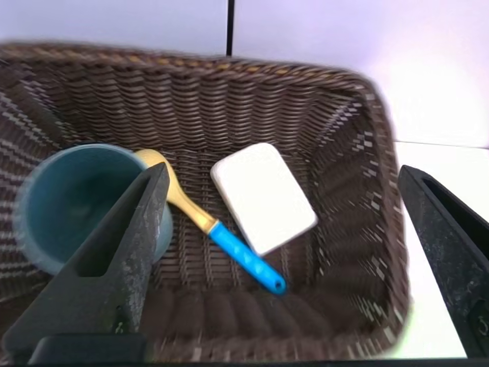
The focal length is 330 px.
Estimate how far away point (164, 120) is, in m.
0.283
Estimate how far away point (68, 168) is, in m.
0.199
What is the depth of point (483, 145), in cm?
35.6
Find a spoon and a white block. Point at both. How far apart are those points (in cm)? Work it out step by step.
Spoon: at (268, 277), depth ≈ 27.5 cm
White block: at (261, 191), depth ≈ 28.2 cm
Gap in the image plane ≈ 7.1 cm
Depth gap = 28.2 − 27.5 = 0.7 cm
Distance = √(gap in the image plane² + depth gap²) = √(7.1² + 0.7²) = 7.1 cm
